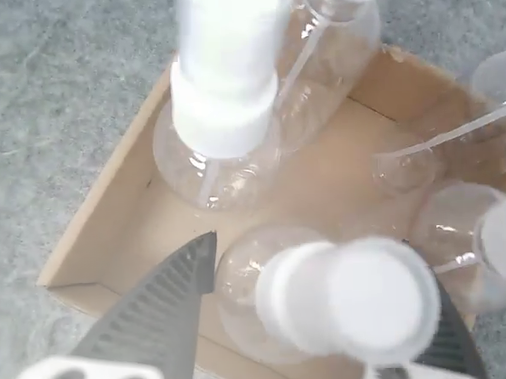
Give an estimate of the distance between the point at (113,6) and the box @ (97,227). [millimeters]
139 millimeters
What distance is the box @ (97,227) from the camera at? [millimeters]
160 millimeters
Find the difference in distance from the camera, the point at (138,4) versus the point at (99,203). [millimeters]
74 millimeters
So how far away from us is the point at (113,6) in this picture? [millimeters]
225 millimeters
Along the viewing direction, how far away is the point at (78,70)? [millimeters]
217 millimeters
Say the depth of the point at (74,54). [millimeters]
218 millimeters
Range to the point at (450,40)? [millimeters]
229 millimeters
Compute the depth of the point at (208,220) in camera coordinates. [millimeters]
205 millimeters
